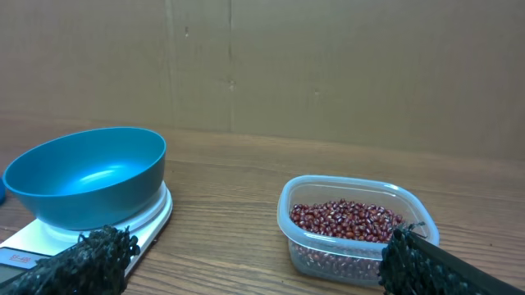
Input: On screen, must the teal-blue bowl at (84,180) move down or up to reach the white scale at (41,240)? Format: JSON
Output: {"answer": "down"}
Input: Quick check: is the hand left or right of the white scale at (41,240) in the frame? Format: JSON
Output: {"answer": "right"}
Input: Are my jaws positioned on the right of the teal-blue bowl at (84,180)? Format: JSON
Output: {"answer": true}
